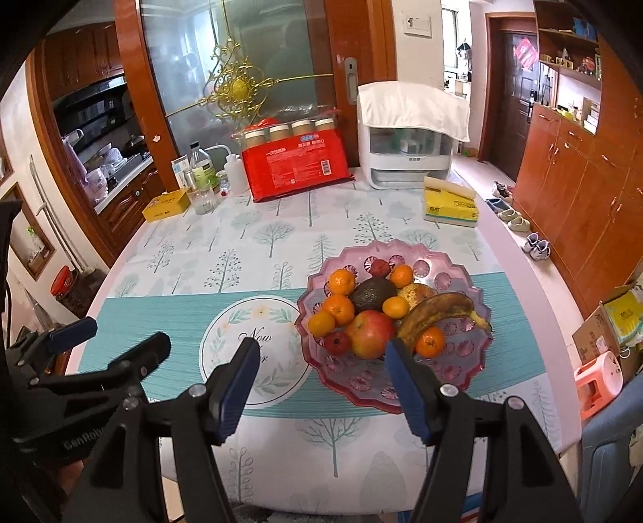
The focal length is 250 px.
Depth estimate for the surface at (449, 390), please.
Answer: Roughly 0.076 metres from the viewpoint.
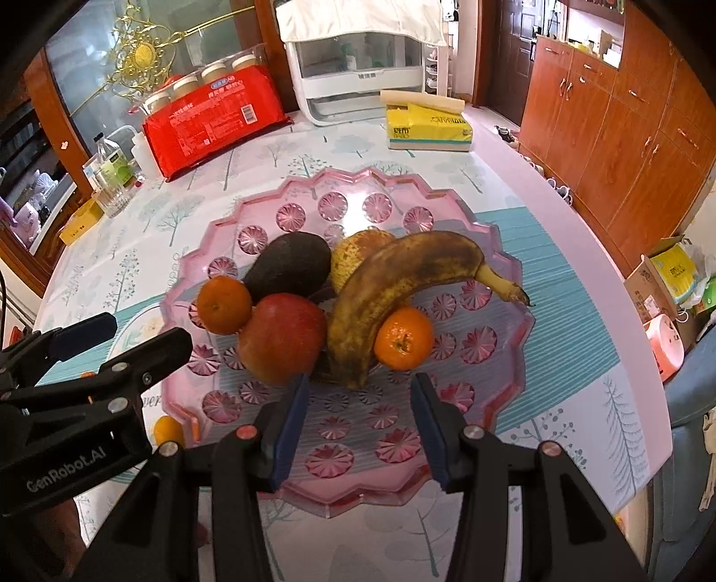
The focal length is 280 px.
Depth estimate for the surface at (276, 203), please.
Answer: Roughly 0.246 metres from the viewpoint.
